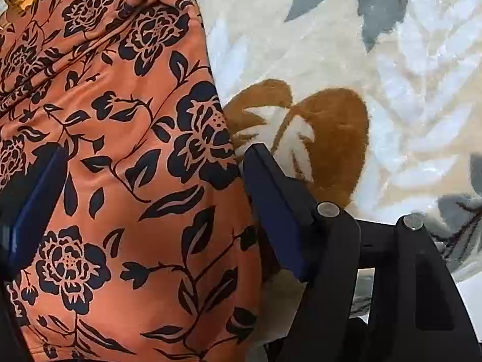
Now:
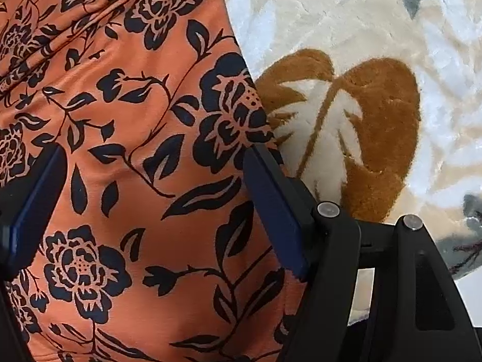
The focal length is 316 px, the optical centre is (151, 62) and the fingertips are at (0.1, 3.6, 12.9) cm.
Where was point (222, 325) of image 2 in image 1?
[185, 317]
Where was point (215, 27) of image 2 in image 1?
[193, 58]
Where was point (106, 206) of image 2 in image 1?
[93, 209]
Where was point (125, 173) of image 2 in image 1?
[110, 181]
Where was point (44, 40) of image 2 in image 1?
[48, 61]
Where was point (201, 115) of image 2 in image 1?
[175, 134]
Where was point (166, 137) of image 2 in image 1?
[145, 151]
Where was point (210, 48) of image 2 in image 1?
[187, 76]
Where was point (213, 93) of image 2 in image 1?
[187, 115]
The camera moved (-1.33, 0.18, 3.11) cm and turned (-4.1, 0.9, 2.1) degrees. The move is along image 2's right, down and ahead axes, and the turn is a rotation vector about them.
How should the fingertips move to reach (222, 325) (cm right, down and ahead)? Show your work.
Match in image 1: (185, 317)
Lens distortion: too large to triangulate
Depth ≈ 11.4 cm
Right of the camera ≈ 3.6 cm
Down from the camera ≈ 13.2 cm
From the fingertips = (right, down, depth) − fingertips = (3.6, 13.2, 11.4) − (0.1, 3.6, 12.9) = (3.5, 9.6, -1.5) cm
Between the fingers? no
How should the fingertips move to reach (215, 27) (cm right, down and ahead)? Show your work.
Match in image 1: (193, 58)
Lens distortion: small
With the camera's turn undone = (193, 58) rotated by (4.1, -0.9, -2.1) degrees = (188, 34)
Shift in x = 188 − 215 = -27 px
Pixels from centre = 188 − 151 = 37 px
Depth = (focal length × move right − pixels from centre × move ahead) / shift = (316 × (-1.33) − 37 × 3.11) / (-27) = (-420.28 − 115.07) / (-27) = -535.35 / (-27) = 19.8 cm
Right of the camera = (x − centre x) × depth / focal length = (215 − 151) × 19.8 / 316 = 4.0 cm
Down from the camera = (y − centre y) × depth / focal length = (27 − 62) × 19.8 / 316 = -2.2 cm
From the fingertips = (right, down, depth) − fingertips = (4.0, -2.2, 19.8) − (0.1, 3.6, 12.9) = (3.9, -5.8, 6.9) cm
Between the fingers? no
